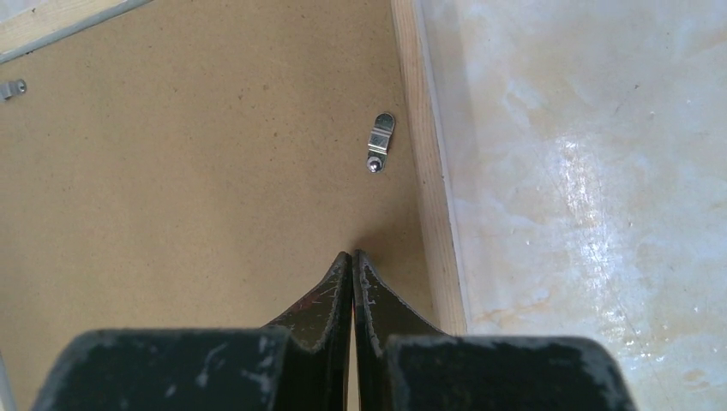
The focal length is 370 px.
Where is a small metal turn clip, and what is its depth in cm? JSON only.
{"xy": [380, 137], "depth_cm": 14.6}
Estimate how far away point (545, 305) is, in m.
0.155
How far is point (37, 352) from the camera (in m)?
0.242
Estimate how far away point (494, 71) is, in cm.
14.5
